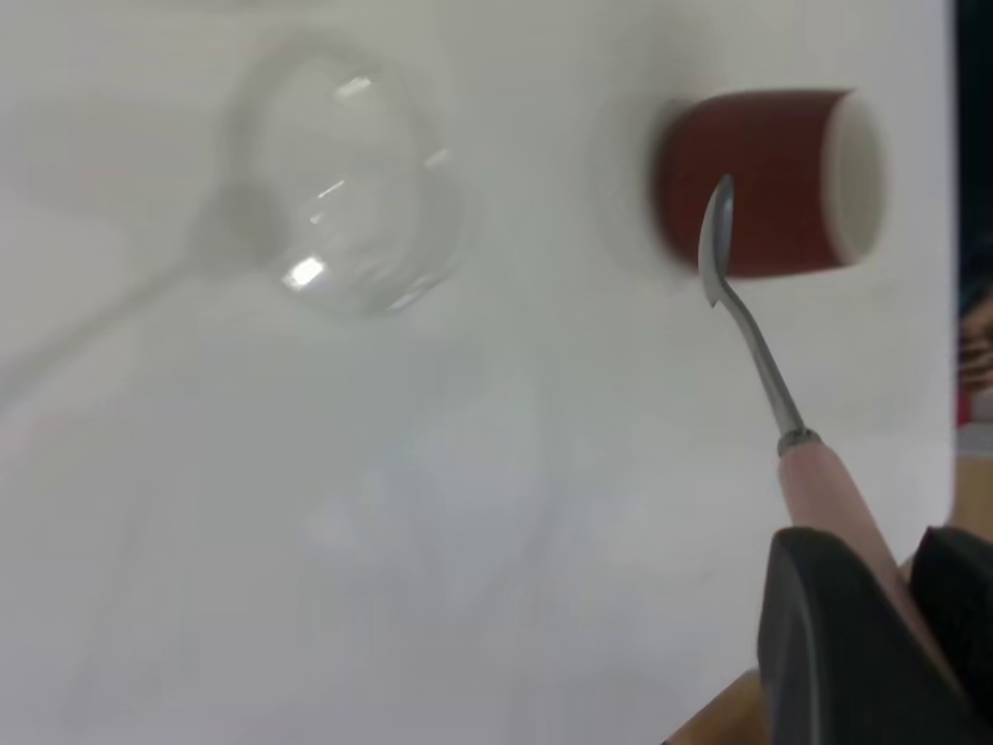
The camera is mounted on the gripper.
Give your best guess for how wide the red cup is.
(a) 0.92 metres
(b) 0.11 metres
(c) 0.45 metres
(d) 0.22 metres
b
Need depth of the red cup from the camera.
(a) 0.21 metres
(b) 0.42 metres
b
